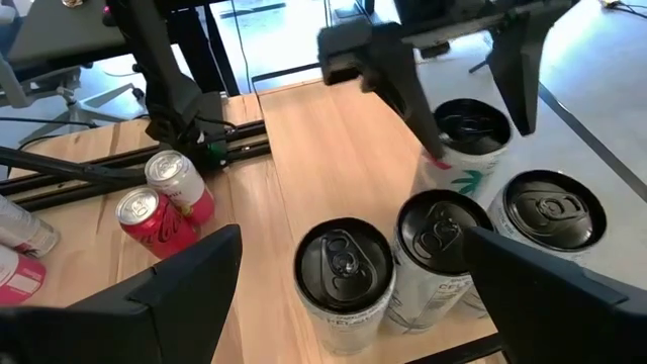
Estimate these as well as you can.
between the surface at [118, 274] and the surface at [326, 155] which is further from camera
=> the surface at [118, 274]
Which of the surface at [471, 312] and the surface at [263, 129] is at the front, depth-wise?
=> the surface at [471, 312]
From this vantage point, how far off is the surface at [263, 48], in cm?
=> 234 centimeters
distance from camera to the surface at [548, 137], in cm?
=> 170 centimeters
